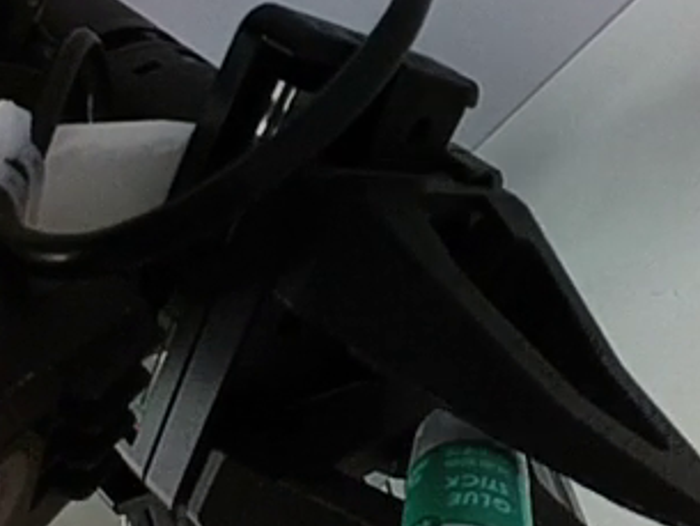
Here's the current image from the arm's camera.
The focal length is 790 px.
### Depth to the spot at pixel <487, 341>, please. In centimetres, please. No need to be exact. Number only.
11

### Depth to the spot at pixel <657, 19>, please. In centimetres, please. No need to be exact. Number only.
57

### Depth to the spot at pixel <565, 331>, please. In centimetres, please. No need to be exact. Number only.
14

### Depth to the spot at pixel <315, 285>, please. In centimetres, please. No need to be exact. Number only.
12

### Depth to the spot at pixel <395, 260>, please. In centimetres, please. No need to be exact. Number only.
11

